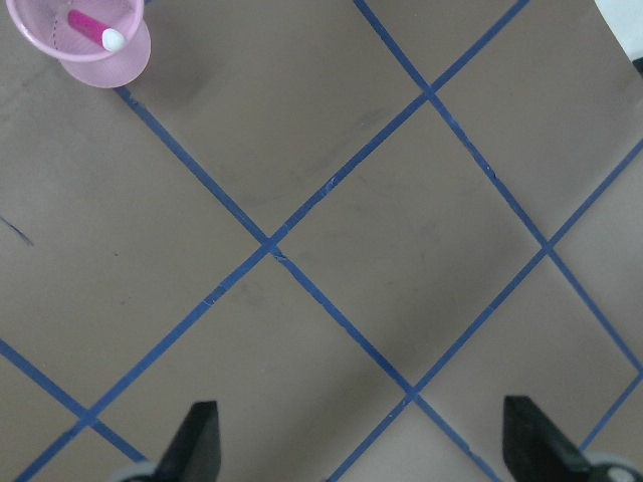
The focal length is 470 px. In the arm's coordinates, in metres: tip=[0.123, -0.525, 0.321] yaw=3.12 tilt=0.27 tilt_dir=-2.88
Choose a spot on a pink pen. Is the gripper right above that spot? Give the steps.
Pink pen: at (101, 34)
Going straight down, the gripper lands at: (253, 288)
Error right in the image ≈ -0.113 m
Error up in the image ≈ 0.201 m
Image right, in the arm's axes = (cos(yaw), sin(yaw)) = (cos(3.12), sin(3.12)) = (-1.000, 0.022)
Image up, in the arm's axes = (-sin(yaw), cos(yaw)) = (-0.022, -1.000)
Move = error right * image right + error up * image up = -0.113 * (-1.000, 0.022) + 0.201 * (-0.022, -1.000) = (0.109, -0.203) m
Goal = tip + move = (0.123, -0.525) + (0.109, -0.203) = (0.232, -0.728) m
Distance to move = sqrt(0.109^2 + (-0.203)^2) = 0.230 m
Lined up (within 0.02 m)? 0.230 >= 0.02, so no
